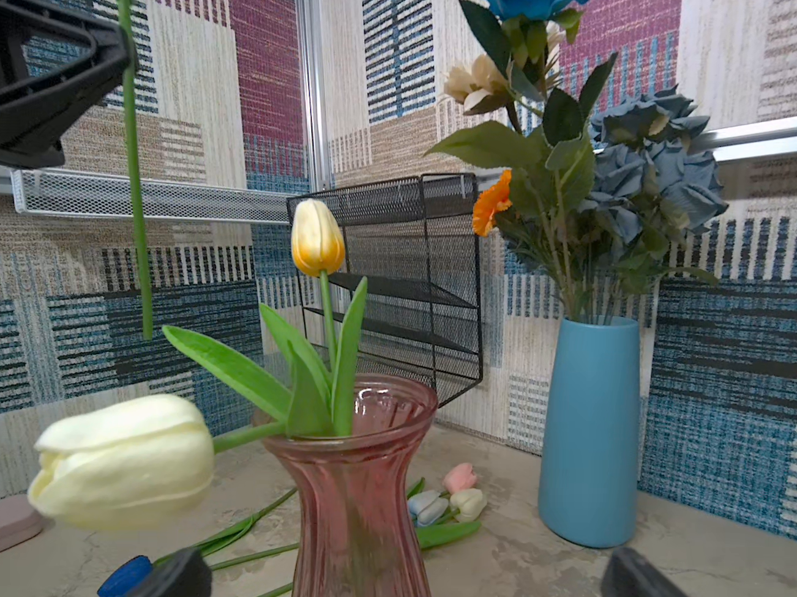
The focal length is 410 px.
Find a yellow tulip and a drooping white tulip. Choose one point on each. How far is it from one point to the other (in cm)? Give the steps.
Yellow tulip: at (318, 237), depth: about 25.5 cm
Drooping white tulip: at (123, 462), depth: about 11.5 cm
Gap in the image plane: about 9.5 cm
Depth gap = 25.5 - 11.5 = 14.0 cm
Straight-line distance = sqrt(gap in the image plane^2 + depth gap^2) = sqrt(9.5^2 + 14.0^2) = 16.9 cm
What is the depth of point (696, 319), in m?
0.494
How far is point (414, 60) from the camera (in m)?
0.679
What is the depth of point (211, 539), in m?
0.455
